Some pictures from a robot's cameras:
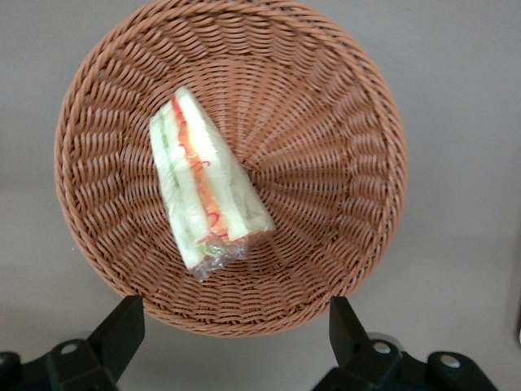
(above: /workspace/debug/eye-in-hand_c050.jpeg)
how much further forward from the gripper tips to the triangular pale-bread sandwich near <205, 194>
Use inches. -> 2.1
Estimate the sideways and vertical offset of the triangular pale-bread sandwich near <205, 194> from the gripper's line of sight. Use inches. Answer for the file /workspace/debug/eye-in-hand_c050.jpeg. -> left: 1.0, up: 1.9
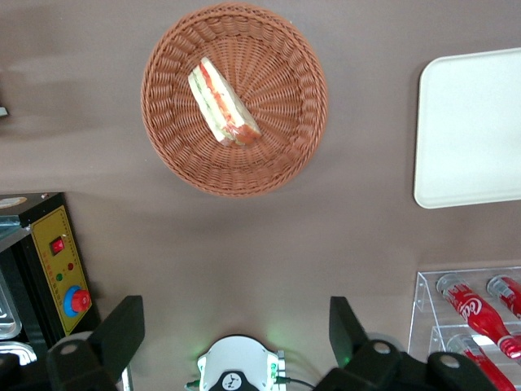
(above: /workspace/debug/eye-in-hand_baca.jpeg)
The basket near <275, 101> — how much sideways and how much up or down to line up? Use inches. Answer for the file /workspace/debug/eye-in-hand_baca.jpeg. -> right: 1.4, up: 6.0
